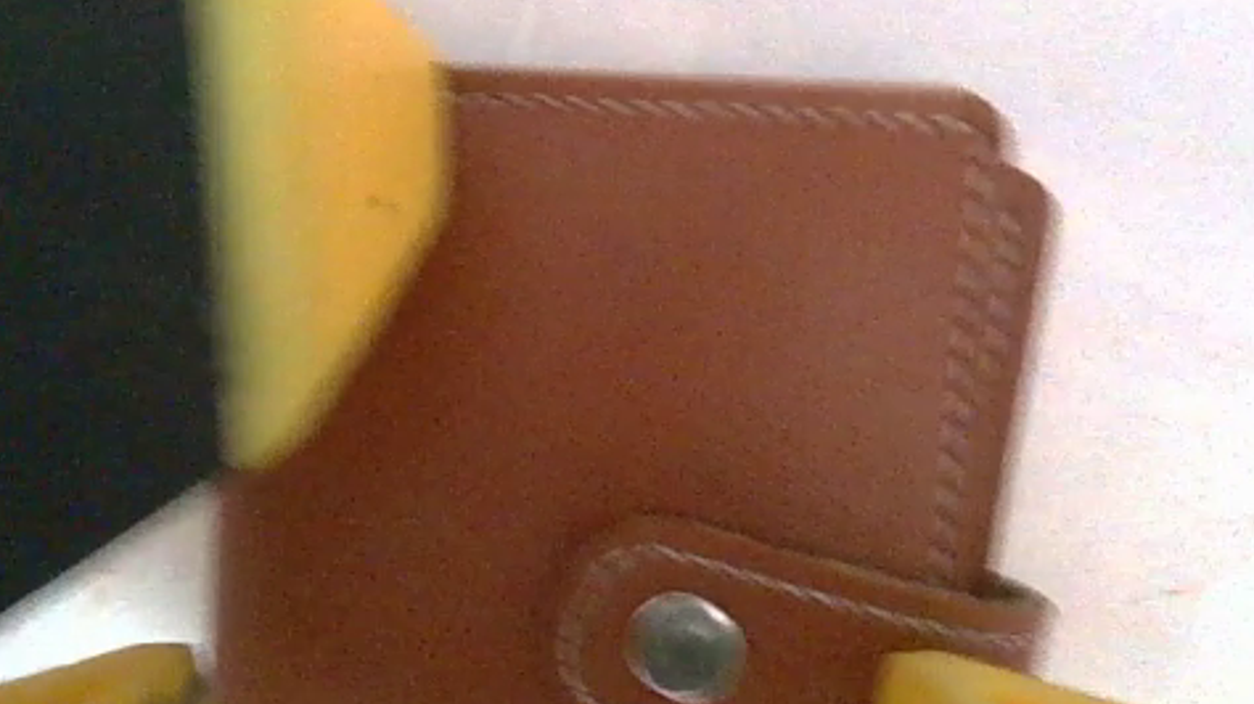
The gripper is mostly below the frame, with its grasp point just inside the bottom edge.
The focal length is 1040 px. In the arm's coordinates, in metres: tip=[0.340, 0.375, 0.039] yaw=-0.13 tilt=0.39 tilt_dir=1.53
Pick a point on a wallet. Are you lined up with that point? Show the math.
Wallet: at (654, 469)
Going straight down, the gripper lands at: (545, 677)
Gap right in the image ≈ 0.010 m
Gap up in the image ≈ 0.021 m
Image right, in the arm's axes = (cos(yaw), sin(yaw)) = (cos(-0.13), sin(-0.13)) = (0.992, -0.130)
Image up, in the arm's axes = (-sin(yaw), cos(yaw)) = (0.130, 0.992)
Move = gap right × image right + gap up × image up = 0.010 × (0.992, -0.130) + 0.021 × (0.130, 0.992) = (0.013, 0.020) m
Target = tip + move = (0.340, 0.375) + (0.013, 0.020) = (0.353, 0.395) m
Distance to move = √(0.013² + 0.020²) = 0.024 m
Lined up (within 0.02 m)? 0.024 ≥ 0.02, so no
